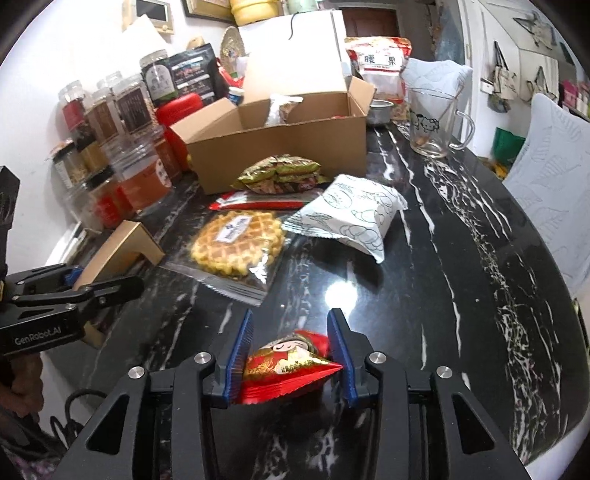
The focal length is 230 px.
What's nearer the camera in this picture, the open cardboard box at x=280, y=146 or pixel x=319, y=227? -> pixel x=319, y=227
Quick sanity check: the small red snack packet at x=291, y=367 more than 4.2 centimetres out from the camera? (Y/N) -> Y.
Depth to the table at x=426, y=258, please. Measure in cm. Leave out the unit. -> 18.0
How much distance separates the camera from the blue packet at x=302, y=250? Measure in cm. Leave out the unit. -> No blue packet visible.
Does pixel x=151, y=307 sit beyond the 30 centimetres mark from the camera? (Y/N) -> N.
